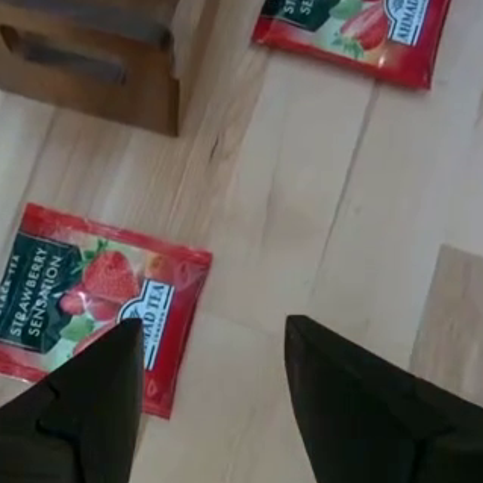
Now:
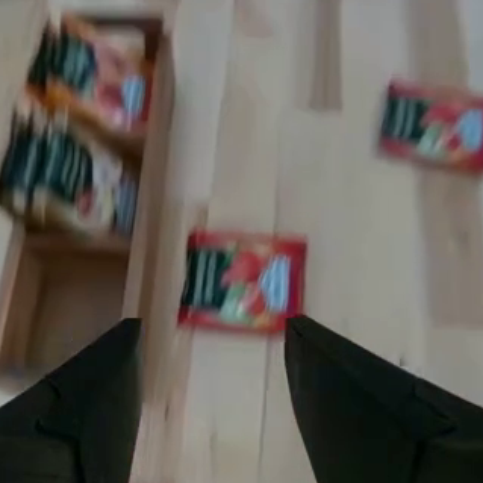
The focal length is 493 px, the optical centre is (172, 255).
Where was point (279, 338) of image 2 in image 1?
[392, 87]
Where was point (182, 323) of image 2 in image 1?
[258, 39]
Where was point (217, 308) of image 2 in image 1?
[314, 27]
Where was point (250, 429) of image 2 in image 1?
[325, 196]
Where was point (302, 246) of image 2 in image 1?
out of view
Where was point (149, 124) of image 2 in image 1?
out of view
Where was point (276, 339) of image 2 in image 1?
[387, 88]
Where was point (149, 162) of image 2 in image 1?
out of view
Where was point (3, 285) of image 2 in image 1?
out of view
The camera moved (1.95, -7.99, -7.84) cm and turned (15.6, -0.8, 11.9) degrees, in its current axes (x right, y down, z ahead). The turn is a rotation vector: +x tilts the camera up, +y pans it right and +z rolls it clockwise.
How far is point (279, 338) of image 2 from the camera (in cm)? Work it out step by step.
Match in image 1: (392, 87)
Lens distortion: small
Corrected for the turn = (392, 87) rotated by (-15.6, 0.8, -11.9) degrees = (362, 187)
Parallax in y = 187 - 338 = -151 px
Pixels from centre = 187 - 255 = -68 px
Depth = (focal length · move down - pixels from centre · move ahead) / parallax = (493 · (-7.99) - (-68) · (-7.84)) / (-151) = (-3939.07 - 533.12) / (-151) = -4472.19 / (-151) = 29.6 cm
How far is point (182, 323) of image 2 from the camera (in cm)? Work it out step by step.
Match in image 1: (258, 39)
Lens distortion: small
Corrected for the turn = (258, 39) rotated by (-15.6, 0.8, -11.9) degrees = (228, 172)
Parallax in y = 172 - 323 = -151 px
Pixels from centre = 172 - 255 = -83 px
Depth = (focal length · move down - pixels from centre · move ahead) / parallax = (493 · (-7.99) - (-83) · (-7.84)) / (-151) = (-3939.07 - 650.72) / (-151) = -4589.79 / (-151) = 30.4 cm
